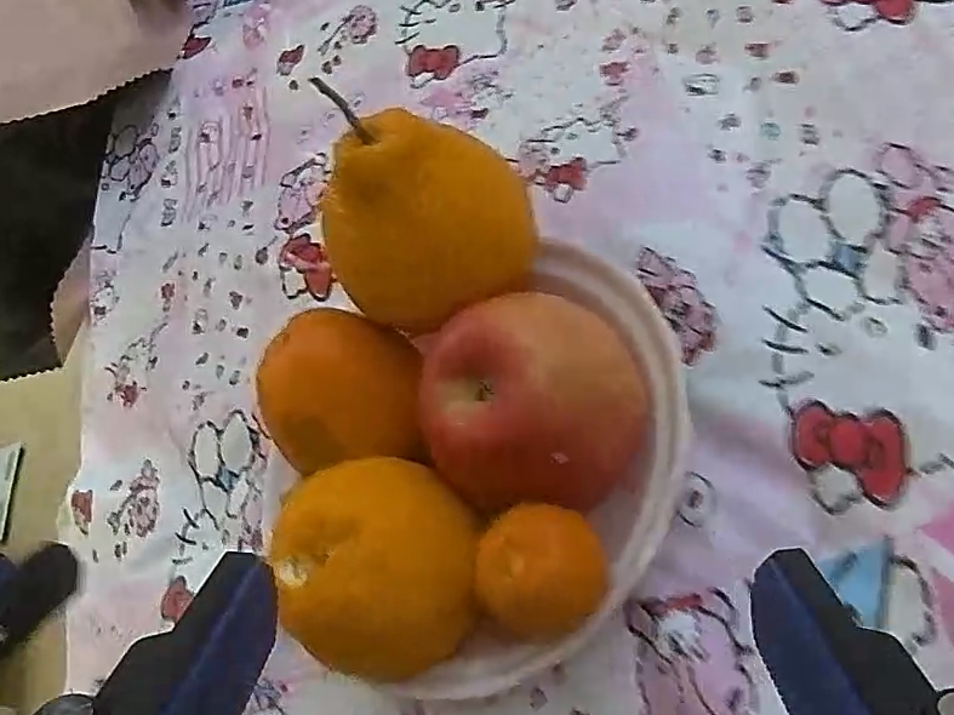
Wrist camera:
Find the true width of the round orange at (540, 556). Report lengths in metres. 0.04 metres
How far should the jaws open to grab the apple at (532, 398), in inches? 3 inches
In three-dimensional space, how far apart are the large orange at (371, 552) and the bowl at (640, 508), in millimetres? 93 millimetres
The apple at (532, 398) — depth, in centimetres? 24 centimetres
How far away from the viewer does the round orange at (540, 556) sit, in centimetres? 23 centimetres
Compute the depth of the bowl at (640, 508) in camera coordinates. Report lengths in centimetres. 25 centimetres
